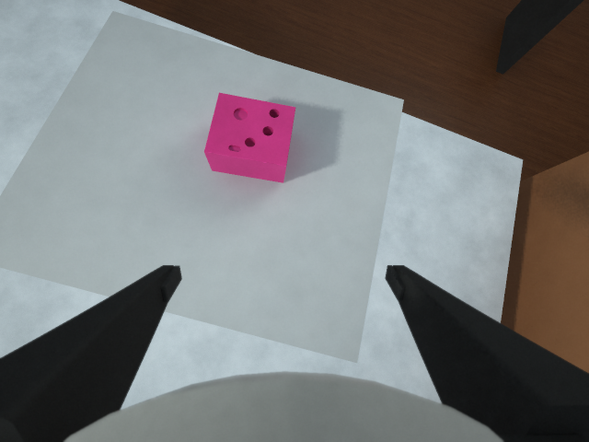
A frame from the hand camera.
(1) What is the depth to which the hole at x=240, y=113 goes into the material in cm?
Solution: 0.5
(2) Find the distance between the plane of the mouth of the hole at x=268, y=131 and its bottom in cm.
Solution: 1.7
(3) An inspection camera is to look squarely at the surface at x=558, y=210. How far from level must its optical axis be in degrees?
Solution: 0
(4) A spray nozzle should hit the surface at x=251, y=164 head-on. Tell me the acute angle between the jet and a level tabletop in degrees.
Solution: 1
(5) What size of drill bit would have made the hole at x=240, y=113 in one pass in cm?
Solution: 2.0
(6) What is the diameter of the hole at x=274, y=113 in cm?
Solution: 1.5
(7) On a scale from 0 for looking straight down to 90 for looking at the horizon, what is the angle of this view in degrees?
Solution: 16
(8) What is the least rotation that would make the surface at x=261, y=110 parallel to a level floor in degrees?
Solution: 0
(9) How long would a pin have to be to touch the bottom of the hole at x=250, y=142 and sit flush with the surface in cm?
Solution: 1.0
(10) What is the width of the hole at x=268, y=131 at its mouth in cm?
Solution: 1.5
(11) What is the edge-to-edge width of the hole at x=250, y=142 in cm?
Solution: 1.5
